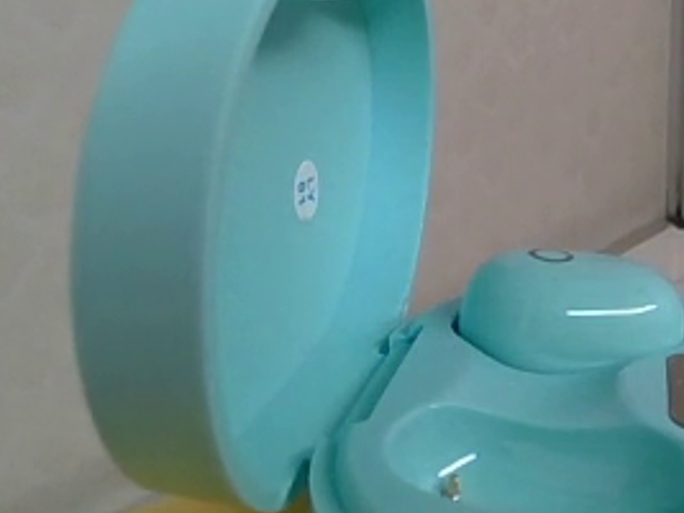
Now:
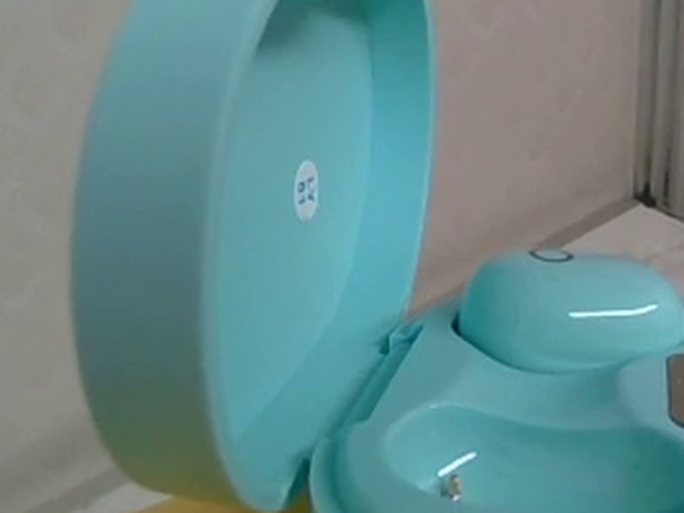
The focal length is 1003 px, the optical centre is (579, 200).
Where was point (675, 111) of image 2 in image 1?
out of view
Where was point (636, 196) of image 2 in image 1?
[668, 217]
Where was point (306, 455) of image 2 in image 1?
on the gripper
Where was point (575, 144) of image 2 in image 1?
[606, 167]
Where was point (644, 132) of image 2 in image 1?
[675, 154]
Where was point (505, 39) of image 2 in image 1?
[537, 65]
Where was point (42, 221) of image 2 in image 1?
hidden
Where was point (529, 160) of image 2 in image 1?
[561, 183]
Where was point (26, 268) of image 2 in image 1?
hidden
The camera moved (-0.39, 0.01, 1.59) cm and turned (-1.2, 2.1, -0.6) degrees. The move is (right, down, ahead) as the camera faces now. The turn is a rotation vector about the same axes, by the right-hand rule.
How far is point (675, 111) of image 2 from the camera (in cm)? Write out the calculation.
Match in image 1: out of view, so can't triangulate
Estimated depth ≈ 100.5 cm
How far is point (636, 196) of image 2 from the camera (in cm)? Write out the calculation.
Match in image 1: (668, 217)
Lens distortion: small
With the camera's turn undone = (668, 217) rotated by (1.2, -2.1, 0.6) degrees = (631, 197)
Parallax in x = 631 − 636 = -5 px, too small to triangulate
Estimated depth ≈ 105.1 cm
